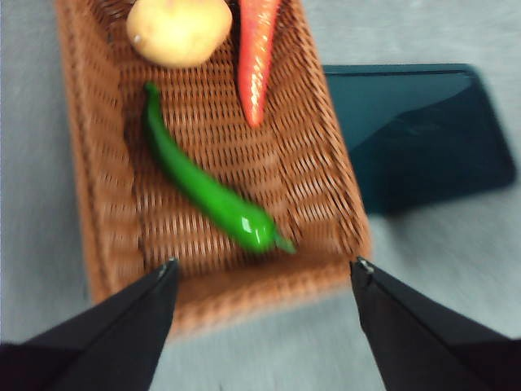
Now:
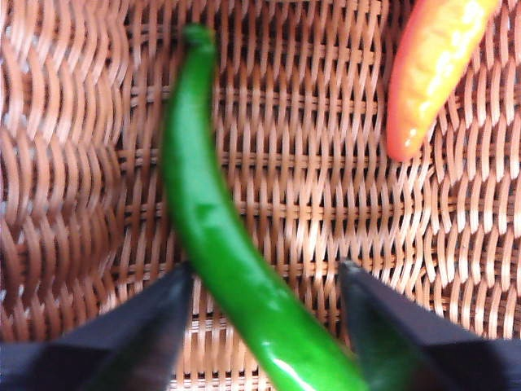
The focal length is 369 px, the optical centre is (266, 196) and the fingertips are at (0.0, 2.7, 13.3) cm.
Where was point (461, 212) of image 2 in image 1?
[286, 142]
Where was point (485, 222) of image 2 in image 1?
[297, 144]
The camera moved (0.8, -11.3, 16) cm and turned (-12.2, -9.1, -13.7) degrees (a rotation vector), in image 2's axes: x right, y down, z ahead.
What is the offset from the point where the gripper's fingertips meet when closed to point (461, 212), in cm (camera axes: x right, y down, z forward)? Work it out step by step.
Same point in image 1: (286, 142)
Lens distortion: small
Corrected for the turn = (286, 142) rotated by (12.2, 9.1, 13.7) degrees = (372, 70)
Shift in y = 70 - 212 = -142 px
Pixels from centre = 70 - 196 = -126 px
Depth = (focal length · move down - pixels from centre · move ahead) / shift = (369 · (-11.3) - (-126) · 16) / (-142) = (-4169.7 - (-2016)) / (-142) = -2153.7 / (-142) = 15.2 cm
Right of the camera = (x - centre x) · depth / focal length = (461 - 266) · 15.2 / 369 = 8.0 cm
Down from the camera = (y - centre y) · depth / focal length = (212 - 196) · 15.2 / 369 = 0.7 cm
From the fingertips = (right, down, depth) - fingertips = (8.0, 0.7, 15.2) - (0.0, 2.7, 13.3) = (8.0, -2.0, 1.9) cm
Between the fingers? no
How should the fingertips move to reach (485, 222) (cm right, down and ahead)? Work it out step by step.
Same point in image 1: (297, 144)
Lens distortion: small
Corrected for the turn = (297, 144) rotated by (12.2, 9.1, 13.7) degrees = (383, 75)
Shift in y = 75 - 222 = -147 px
Pixels from centre = 75 - 196 = -121 px
Depth = (focal length · move down - pixels from centre · move ahead) / shift = (369 · (-11.3) - (-121) · 16) / (-147) = (-4169.7 - (-1936)) / (-147) = -2233.7 / (-147) = 15.2 cm
Right of the camera = (x - centre x) · depth / focal length = (485 - 266) · 15.2 / 369 = 9.0 cm
Down from the camera = (y - centre y) · depth / focal length = (222 - 196) · 15.2 / 369 = 1.1 cm
From the fingertips = (right, down, depth) - fingertips = (9.0, 1.1, 15.2) - (0.0, 2.7, 13.3) = (9.0, -1.6, 1.9) cm
Between the fingers? no
